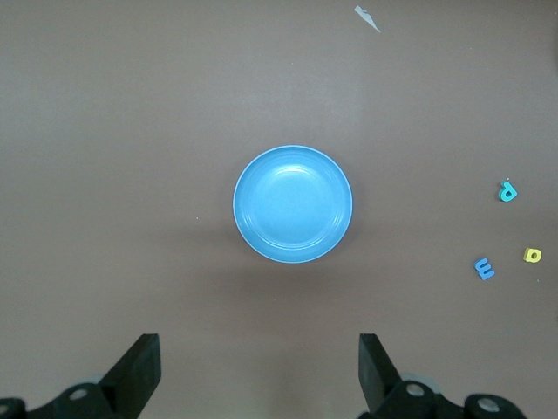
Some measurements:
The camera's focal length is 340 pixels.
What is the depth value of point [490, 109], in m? 0.552 metres
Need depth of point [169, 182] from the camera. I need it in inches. 22.8 inches
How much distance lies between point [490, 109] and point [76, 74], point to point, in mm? 684 millimetres
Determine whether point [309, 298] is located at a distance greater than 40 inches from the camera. no
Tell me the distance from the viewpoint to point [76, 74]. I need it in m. 0.551 metres
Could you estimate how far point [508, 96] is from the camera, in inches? 21.6 inches
